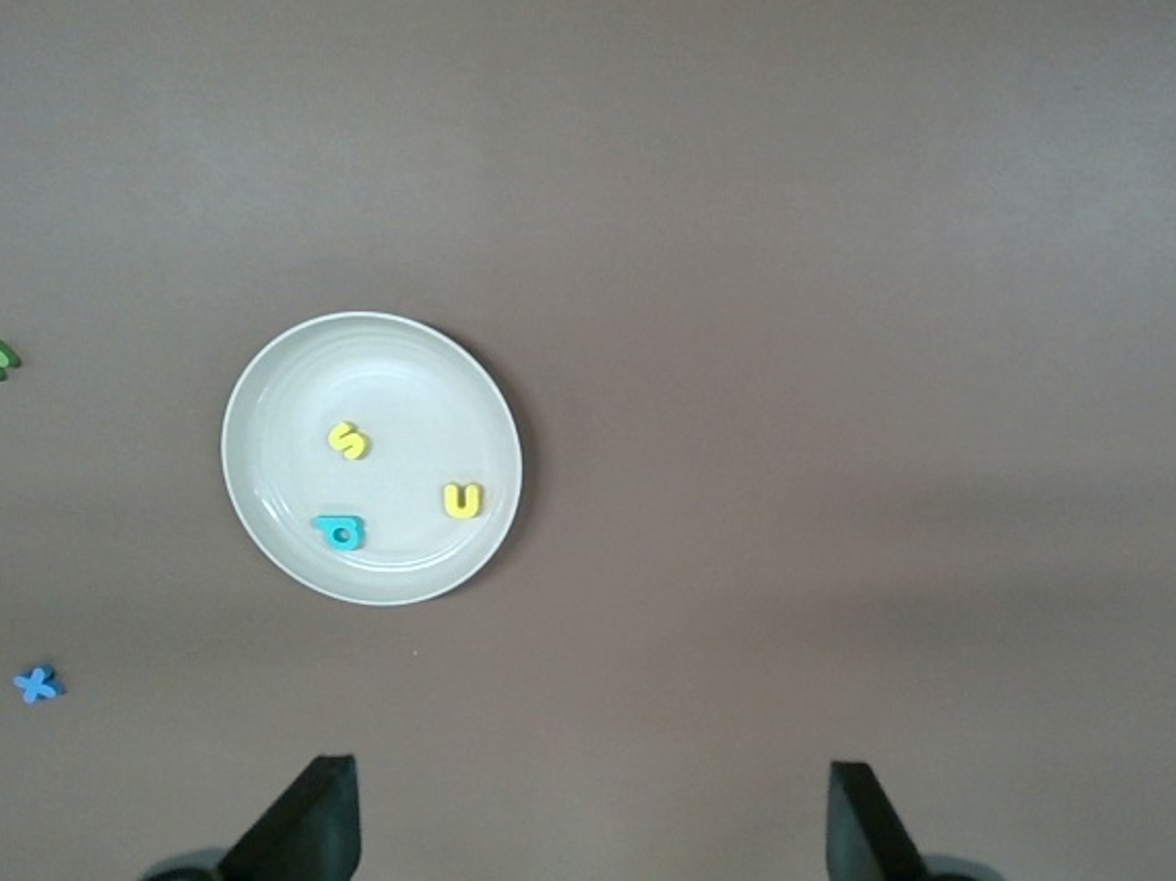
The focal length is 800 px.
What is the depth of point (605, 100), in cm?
50.0
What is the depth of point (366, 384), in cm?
53.3
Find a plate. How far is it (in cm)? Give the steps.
Position in the image: (370, 442)
Edge pixels: (236, 390), (507, 526)
Apparent span = √((507 − 236)² + (526 − 390)²) = 303 px
Actual span ≈ 19.6 cm
Distance from the camera = focal length × actual span / apparent span = 800 × 19.6 / 303 = 51.7 cm
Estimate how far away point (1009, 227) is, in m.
0.520
